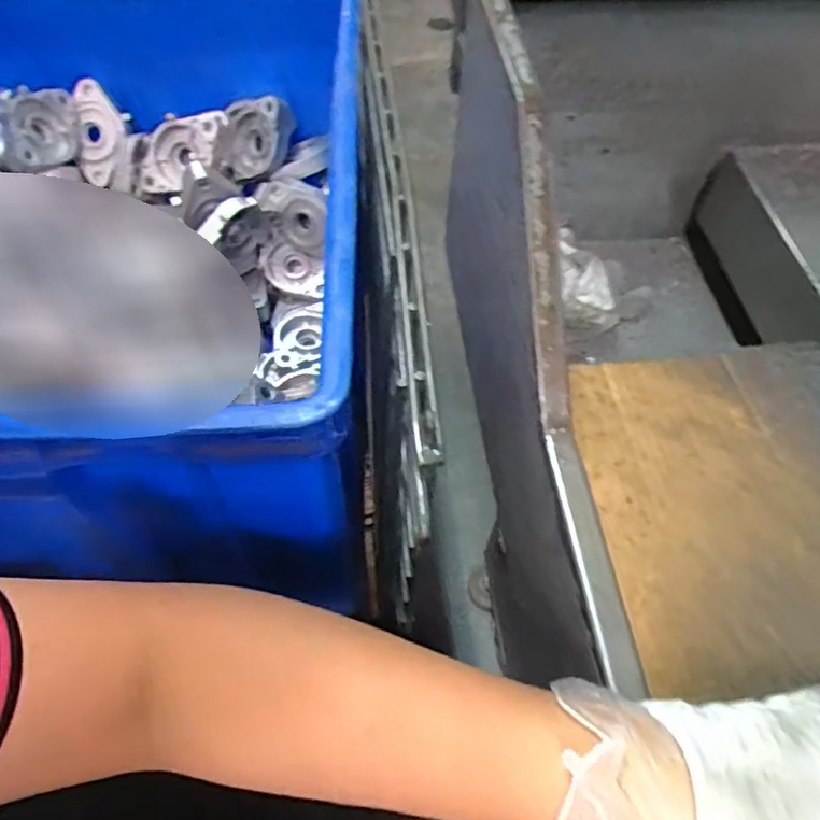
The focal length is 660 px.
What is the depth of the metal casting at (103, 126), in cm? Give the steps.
Edges: (94, 79), (104, 187)
Actual span: about 10.7 cm
Span in the image = sqrt((104 - 94)^2 + (187 - 79)^2) = 108 px
Distance from the camera = focal length * actual span / span in the image = 660 * 10.7 / 108 = 65.4 cm
